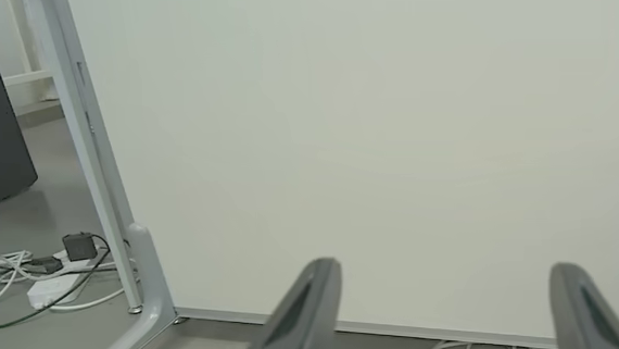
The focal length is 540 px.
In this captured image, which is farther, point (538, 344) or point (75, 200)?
point (75, 200)

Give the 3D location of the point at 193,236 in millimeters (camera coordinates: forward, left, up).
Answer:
(954, 189, -107)

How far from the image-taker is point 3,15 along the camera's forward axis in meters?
2.91

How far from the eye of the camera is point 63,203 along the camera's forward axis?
2.08 metres

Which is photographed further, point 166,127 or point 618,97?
point 166,127

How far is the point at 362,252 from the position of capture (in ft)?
2.71

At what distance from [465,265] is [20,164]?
1.99 metres

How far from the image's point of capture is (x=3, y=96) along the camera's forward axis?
2.21 meters

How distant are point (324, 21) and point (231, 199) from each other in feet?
1.05

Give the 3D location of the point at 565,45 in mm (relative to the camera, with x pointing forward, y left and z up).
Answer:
(601, -297, 157)

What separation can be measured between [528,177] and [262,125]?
387 mm

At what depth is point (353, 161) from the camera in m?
0.78

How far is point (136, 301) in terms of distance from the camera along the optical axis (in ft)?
3.95

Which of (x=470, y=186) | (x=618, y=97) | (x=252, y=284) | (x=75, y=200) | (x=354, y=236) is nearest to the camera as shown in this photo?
(x=618, y=97)

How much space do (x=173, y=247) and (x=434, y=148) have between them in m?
0.51

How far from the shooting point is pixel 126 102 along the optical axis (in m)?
0.91

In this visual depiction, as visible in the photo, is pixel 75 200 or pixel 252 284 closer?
pixel 252 284

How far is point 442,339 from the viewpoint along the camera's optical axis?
81.4 centimetres

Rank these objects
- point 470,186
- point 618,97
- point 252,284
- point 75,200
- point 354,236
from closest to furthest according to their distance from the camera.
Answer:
point 618,97 < point 470,186 < point 354,236 < point 252,284 < point 75,200

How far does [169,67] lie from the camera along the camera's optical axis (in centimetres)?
85.6

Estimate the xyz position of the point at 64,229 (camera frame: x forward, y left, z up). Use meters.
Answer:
(1.841, 0.735, -0.181)

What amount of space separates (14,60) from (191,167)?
263.2 centimetres

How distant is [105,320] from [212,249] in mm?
395
